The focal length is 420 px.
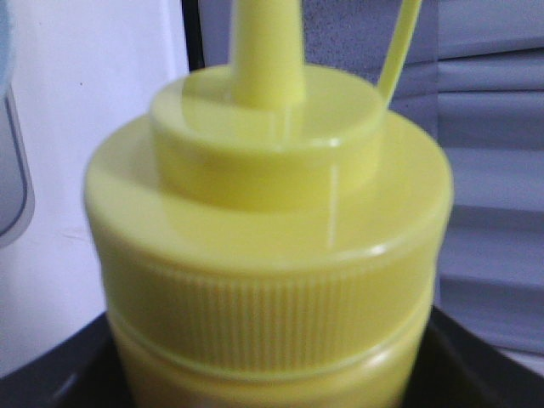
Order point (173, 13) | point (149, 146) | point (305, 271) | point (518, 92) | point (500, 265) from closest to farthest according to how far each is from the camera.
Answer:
1. point (305, 271)
2. point (149, 146)
3. point (173, 13)
4. point (518, 92)
5. point (500, 265)

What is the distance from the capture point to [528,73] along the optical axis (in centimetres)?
74.4

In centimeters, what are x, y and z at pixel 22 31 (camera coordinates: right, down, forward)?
(-12.7, -8.4, 21.7)

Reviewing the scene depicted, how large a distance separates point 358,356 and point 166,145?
0.043 m

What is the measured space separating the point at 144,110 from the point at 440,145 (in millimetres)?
748

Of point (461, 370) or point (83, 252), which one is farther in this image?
point (83, 252)

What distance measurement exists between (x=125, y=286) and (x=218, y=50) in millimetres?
288

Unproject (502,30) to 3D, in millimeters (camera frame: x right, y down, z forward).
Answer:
(411, -289, 744)

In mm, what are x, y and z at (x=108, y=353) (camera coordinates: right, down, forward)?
(-27, 27, 72)

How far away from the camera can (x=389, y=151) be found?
7.4 cm

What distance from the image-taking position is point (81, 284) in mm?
252

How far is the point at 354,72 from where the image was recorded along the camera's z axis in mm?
378

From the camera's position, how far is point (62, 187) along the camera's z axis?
24.0cm

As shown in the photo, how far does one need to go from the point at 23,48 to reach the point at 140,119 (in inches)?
7.12

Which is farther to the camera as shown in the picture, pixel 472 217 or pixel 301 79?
pixel 472 217

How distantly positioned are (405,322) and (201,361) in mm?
32

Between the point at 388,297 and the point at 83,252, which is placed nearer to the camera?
the point at 388,297

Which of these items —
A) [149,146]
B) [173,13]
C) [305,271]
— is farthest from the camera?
[173,13]

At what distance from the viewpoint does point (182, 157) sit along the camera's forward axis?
0.061 m

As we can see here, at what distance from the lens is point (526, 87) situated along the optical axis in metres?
0.751

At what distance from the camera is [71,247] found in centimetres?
24.6

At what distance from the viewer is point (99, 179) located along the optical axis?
66 millimetres

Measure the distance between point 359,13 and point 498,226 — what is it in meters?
0.658
